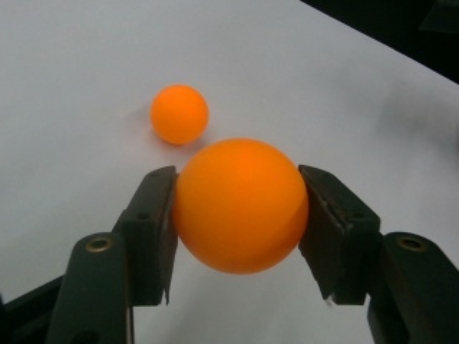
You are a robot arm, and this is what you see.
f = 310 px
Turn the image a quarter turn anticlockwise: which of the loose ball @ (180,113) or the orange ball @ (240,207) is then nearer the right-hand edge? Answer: The orange ball.
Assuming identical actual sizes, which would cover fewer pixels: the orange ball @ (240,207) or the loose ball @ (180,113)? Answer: The loose ball.
